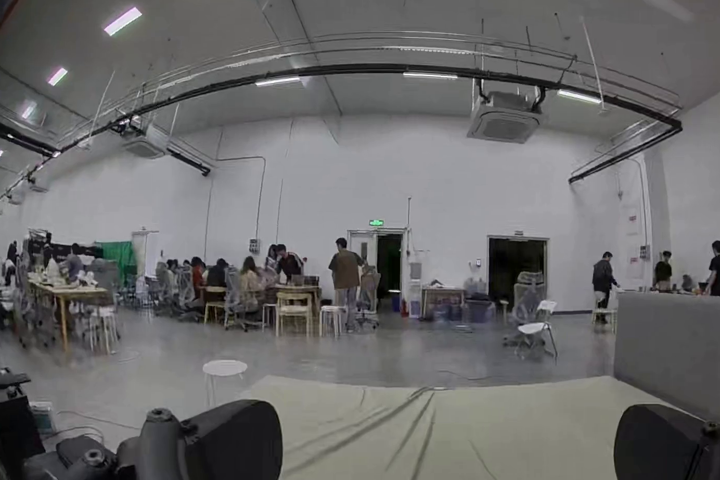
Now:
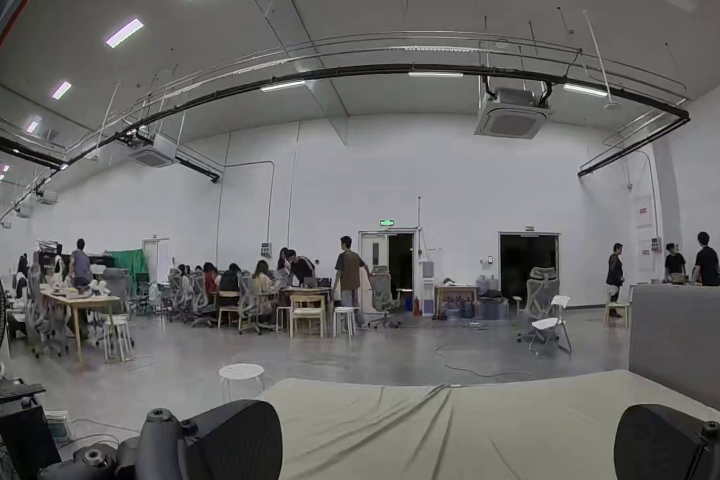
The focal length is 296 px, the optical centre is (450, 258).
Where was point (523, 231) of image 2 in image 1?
[512, 236]
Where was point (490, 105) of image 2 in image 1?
[483, 109]
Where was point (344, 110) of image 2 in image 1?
[338, 108]
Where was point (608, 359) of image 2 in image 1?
[594, 365]
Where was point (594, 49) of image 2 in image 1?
[590, 56]
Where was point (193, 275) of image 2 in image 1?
[181, 269]
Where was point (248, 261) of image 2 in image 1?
[236, 257]
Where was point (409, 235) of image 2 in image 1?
[398, 236]
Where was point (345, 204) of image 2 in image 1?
[335, 202]
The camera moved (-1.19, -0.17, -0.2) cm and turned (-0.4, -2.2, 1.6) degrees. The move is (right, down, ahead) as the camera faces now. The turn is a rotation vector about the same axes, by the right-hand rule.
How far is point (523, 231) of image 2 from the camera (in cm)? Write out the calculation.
Same point in image 1: (512, 236)
Lens distortion: small
With the camera's turn undone = (512, 236) rotated by (0.4, 2.2, -1.6) degrees = (523, 232)
Disparity in y = 232 - 231 = 1 px, too small to triangulate
Depth by eye ≈ 748.9 cm
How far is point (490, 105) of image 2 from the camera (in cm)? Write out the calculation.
Same point in image 1: (483, 109)
Lens distortion: too large to triangulate
Depth by eye ≈ 374.5 cm
